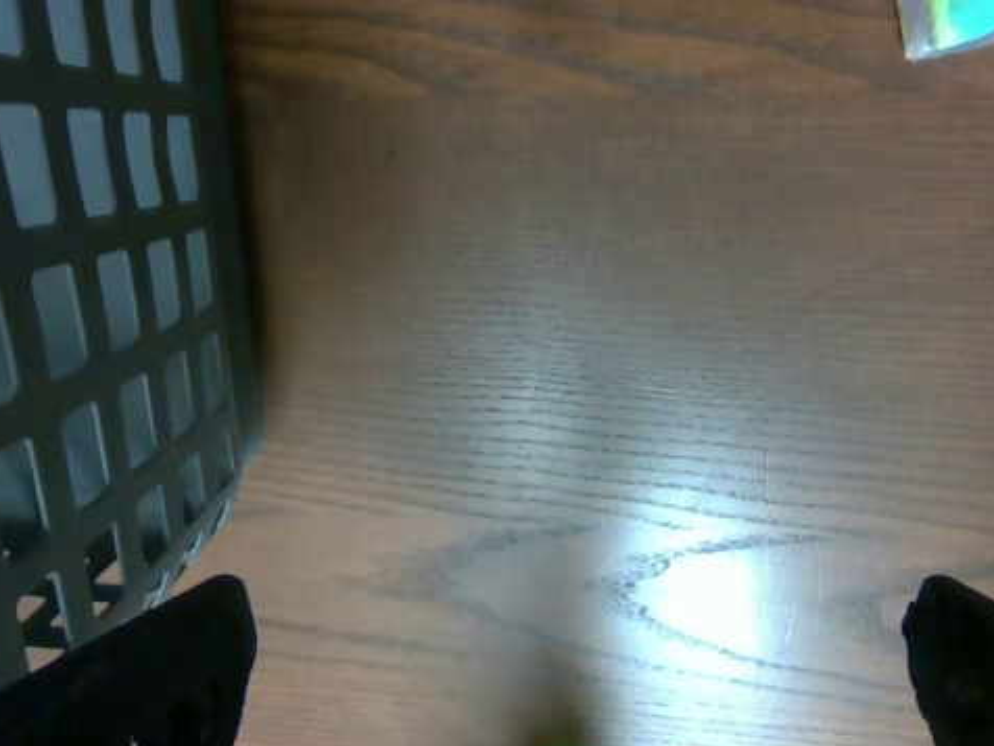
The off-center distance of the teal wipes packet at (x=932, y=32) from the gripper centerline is 111 mm to the right.
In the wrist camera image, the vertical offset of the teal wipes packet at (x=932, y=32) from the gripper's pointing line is 77 mm up.
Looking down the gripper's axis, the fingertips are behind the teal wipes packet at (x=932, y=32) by 162 mm.
